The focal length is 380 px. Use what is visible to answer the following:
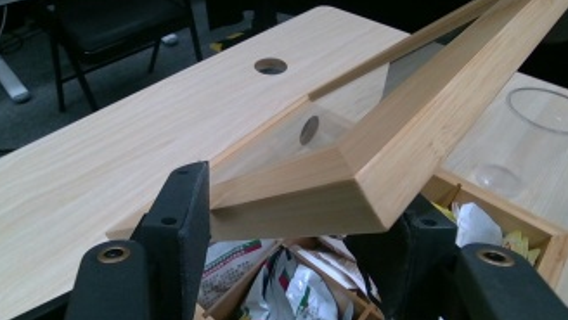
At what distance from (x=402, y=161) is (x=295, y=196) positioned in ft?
0.078

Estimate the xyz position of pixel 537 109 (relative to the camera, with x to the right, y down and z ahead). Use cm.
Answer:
(24.4, -4.8, 38.7)

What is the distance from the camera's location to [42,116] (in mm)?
1418

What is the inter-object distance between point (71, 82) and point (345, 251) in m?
1.700

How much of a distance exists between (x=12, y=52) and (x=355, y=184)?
2.220m

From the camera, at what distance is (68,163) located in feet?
1.301

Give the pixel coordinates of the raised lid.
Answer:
[406,140]

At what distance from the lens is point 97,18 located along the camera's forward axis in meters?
1.125

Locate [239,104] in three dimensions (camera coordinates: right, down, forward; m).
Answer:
(-0.059, -0.073, 0.496)

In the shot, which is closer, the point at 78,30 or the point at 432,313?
the point at 432,313

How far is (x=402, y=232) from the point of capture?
3.14 inches

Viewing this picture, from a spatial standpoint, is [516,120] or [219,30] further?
[219,30]

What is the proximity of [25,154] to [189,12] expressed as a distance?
3.154 ft

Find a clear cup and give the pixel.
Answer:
(542,135)

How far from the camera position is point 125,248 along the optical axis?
6.9 cm

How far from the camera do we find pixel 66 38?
103.6cm

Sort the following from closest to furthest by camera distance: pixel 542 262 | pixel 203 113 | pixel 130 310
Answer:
pixel 130 310 → pixel 542 262 → pixel 203 113

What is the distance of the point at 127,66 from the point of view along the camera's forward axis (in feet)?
5.548

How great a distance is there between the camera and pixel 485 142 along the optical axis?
46.9 cm
